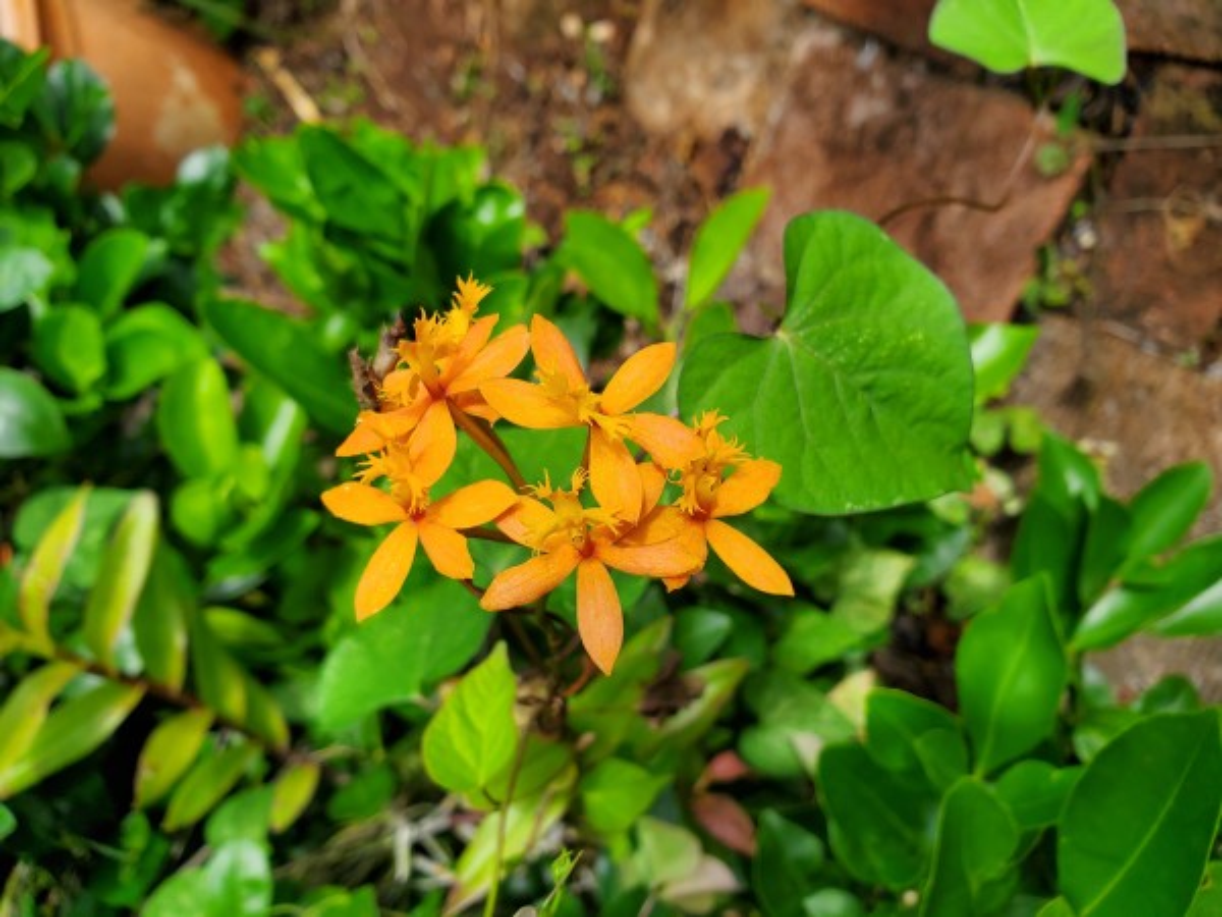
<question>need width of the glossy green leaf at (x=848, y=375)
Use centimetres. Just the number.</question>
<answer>5.3</answer>
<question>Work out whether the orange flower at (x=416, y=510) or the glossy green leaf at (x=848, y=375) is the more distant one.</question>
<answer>glossy green leaf</answer>
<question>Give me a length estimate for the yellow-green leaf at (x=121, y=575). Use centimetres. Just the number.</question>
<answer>3.8</answer>
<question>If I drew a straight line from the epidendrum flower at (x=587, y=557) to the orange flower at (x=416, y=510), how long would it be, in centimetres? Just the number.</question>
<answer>2.7</answer>
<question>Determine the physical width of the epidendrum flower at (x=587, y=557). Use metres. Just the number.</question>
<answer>0.030</answer>
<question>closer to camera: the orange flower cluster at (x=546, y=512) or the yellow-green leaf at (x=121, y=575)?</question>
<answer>orange flower cluster</answer>
